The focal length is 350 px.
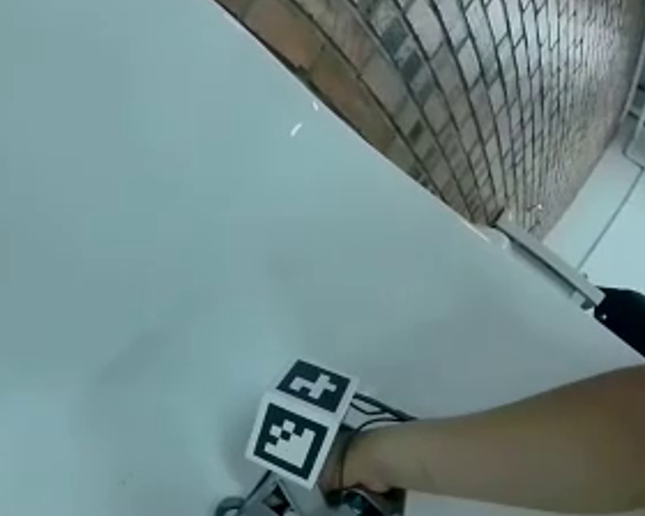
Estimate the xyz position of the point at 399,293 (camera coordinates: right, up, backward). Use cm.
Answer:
(10.6, -4.6, -48.8)

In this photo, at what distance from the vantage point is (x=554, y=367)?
0.41 meters

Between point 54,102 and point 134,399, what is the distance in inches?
11.48

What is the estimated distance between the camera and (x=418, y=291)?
1.602 feet

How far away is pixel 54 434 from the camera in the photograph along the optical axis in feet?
0.76

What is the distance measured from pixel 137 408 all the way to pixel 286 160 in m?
0.33

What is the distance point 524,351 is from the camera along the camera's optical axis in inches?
16.97

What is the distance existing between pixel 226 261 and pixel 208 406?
17.7 centimetres

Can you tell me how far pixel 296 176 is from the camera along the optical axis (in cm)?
42.3

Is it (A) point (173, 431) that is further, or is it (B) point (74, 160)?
(A) point (173, 431)

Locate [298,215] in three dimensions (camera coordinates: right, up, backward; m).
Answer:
(-0.029, 0.053, -0.445)

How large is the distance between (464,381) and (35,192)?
50.9 cm

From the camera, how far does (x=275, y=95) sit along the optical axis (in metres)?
0.37

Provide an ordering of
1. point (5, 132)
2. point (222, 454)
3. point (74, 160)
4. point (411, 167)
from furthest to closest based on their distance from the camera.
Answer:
point (411, 167) > point (222, 454) > point (74, 160) > point (5, 132)

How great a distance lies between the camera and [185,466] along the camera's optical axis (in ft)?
1.02

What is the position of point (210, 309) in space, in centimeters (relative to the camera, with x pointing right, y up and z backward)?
(-12.8, -5.7, -38.8)

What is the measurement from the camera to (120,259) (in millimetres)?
293

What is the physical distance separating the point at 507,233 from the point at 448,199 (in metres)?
0.58

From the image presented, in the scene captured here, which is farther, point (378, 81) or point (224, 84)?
point (378, 81)

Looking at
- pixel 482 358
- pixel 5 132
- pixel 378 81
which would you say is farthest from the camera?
pixel 378 81

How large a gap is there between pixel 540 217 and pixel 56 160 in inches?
99.16

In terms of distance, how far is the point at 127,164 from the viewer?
27.4 centimetres

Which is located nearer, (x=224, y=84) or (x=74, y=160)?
(x=74, y=160)
